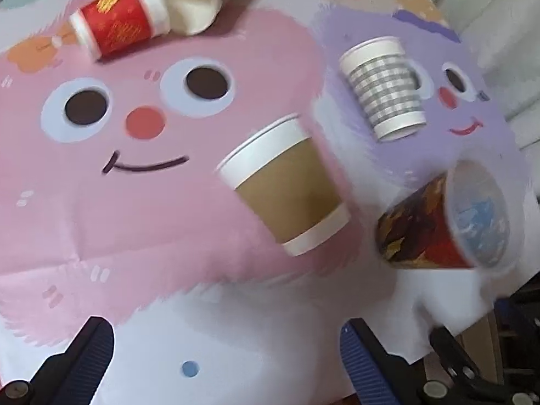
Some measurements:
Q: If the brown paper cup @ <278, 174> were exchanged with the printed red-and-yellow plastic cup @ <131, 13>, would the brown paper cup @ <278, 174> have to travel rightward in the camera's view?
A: no
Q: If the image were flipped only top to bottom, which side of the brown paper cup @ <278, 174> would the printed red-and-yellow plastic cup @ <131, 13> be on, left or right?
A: left
